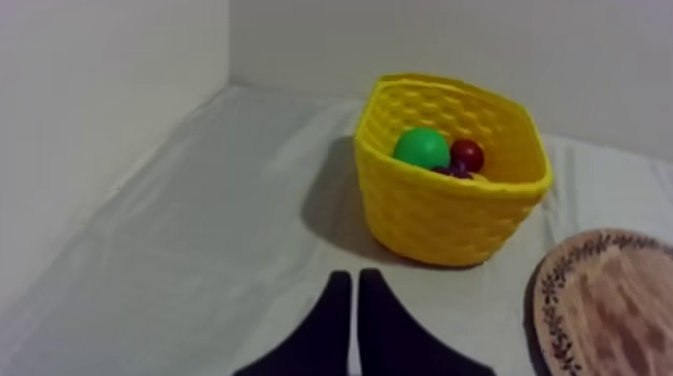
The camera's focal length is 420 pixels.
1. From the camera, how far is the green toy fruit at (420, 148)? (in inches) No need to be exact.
Approximately 18 in.
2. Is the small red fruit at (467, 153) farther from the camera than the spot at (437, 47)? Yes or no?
no
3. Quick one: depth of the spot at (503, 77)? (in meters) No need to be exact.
0.64 m, roughly.
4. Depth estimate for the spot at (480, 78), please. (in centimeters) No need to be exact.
I'd say 65 cm.
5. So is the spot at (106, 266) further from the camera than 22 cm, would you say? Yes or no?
yes
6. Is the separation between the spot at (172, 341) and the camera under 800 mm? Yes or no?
yes
